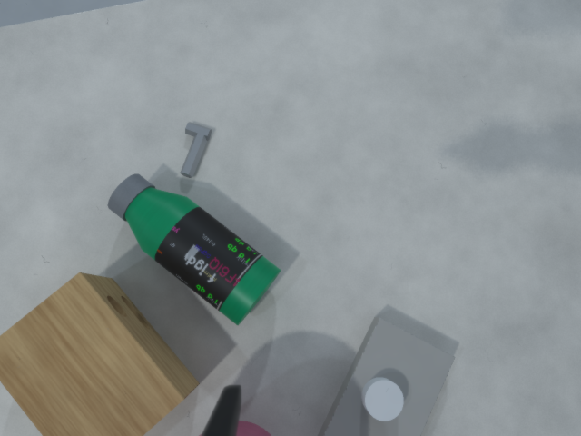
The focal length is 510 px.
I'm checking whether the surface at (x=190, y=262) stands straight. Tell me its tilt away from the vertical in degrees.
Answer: 66 degrees
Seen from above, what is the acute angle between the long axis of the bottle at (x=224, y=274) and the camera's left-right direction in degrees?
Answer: 38 degrees
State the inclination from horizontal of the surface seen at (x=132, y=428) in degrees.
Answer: 0 degrees
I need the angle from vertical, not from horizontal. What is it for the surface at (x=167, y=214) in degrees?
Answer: 77 degrees
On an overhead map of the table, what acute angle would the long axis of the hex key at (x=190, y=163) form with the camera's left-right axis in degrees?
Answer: 71 degrees
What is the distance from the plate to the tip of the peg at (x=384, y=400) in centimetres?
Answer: 1.3 cm
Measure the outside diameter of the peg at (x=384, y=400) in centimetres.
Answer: 2.5 cm
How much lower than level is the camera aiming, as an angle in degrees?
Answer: 80 degrees
